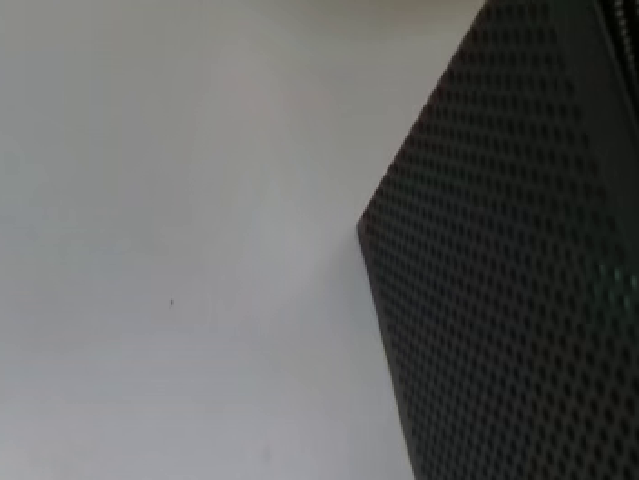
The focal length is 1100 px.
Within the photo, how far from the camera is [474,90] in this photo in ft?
0.510

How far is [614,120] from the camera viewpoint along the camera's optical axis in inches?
4.73

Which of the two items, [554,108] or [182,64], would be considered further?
[182,64]

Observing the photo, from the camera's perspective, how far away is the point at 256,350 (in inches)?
8.39

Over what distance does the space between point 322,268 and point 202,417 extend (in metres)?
0.038

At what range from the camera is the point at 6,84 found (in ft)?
0.732

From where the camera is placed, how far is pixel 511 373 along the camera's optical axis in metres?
0.153

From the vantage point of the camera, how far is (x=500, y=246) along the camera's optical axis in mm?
152

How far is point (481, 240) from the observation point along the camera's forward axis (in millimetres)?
158

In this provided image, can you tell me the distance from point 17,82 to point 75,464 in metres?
0.079

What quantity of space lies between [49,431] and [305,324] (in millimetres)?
52

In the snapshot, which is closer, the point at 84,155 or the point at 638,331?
the point at 638,331

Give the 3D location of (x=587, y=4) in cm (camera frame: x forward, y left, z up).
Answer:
(12.4, -3.0, 2.6)

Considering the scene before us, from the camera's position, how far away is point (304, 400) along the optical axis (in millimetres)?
211

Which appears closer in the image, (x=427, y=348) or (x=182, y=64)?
(x=427, y=348)

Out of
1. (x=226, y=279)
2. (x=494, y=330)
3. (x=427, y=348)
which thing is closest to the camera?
(x=494, y=330)

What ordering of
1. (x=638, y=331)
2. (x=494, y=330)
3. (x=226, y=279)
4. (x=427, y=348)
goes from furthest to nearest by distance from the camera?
(x=226, y=279) → (x=427, y=348) → (x=494, y=330) → (x=638, y=331)

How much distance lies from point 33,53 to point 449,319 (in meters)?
0.109

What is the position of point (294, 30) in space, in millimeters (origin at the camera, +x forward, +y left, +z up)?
(239, 5, 46)

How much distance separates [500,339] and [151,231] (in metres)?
0.087

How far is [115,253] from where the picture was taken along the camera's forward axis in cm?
21.5

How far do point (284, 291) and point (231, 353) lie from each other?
1.6 cm

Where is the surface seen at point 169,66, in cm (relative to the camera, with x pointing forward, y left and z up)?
(23.1, 3.2, 3.7)
